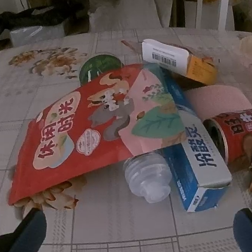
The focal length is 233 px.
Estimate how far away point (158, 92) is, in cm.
21.1
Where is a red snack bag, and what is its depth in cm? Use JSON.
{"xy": [77, 136], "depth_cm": 22.2}
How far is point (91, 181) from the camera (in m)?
0.250
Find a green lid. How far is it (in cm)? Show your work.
Location: (99, 66)
Edge pixels: (78, 75), (116, 57)
Size in pixels = √((116 − 78)² + (75 − 57)²) = 42 px
Actual size ≈ 5.8 cm
Depth = focal length × actual size ÷ size in pixels = 233 × 5.8 ÷ 42 = 32.2 cm
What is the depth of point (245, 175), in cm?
24.6
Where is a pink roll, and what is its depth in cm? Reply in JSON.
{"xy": [216, 96], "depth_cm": 29.9}
